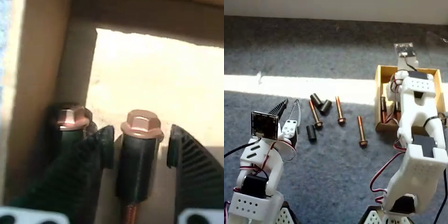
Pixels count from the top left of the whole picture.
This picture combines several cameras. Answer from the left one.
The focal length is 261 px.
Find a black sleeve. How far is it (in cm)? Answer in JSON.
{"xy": [137, 164], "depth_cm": 11.7}
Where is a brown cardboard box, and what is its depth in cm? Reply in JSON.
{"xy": [36, 61], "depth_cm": 10.3}
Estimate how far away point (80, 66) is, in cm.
13.8
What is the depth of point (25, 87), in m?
0.097
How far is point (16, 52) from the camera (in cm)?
8.6
